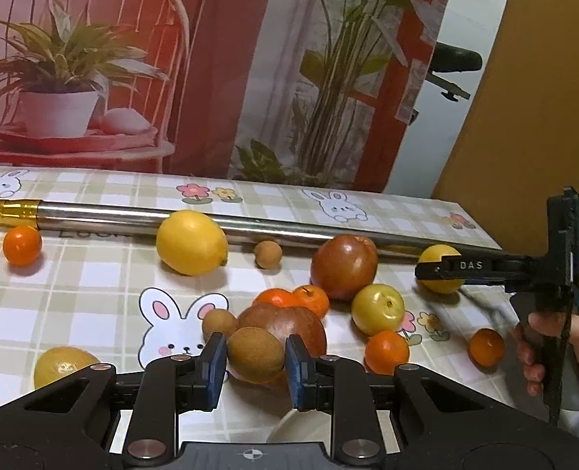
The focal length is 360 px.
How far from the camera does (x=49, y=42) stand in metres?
0.417

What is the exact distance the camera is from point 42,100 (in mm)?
466

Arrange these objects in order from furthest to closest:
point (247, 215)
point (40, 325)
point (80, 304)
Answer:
point (247, 215) > point (80, 304) > point (40, 325)

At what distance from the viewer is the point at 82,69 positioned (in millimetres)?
471

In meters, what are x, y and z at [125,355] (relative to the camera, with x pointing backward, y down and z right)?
(-0.221, 0.083, -0.112)

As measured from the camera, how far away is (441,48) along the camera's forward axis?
834 mm

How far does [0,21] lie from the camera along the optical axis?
352 millimetres

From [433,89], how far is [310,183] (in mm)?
525

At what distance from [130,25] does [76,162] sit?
261 mm

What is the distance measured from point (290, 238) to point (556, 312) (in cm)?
26.7

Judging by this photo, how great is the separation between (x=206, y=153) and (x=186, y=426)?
54.5cm

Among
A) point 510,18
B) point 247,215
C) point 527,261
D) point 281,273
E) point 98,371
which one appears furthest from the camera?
point 510,18

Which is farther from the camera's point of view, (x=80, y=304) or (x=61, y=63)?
(x=61, y=63)

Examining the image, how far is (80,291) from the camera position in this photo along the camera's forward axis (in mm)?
253

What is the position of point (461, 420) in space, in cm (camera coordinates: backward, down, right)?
(-6.5, 3.9, 3.8)

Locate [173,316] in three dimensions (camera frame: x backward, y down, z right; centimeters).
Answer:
(-26.5, 6.3, -8.9)

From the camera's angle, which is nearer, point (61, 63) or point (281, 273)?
point (281, 273)

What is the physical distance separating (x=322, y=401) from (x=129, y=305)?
8.23 inches

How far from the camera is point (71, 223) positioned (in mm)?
296

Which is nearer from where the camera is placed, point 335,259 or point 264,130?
point 335,259

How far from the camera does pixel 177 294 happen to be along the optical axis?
0.934 ft

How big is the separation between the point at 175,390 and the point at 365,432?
49mm

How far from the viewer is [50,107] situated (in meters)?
0.480
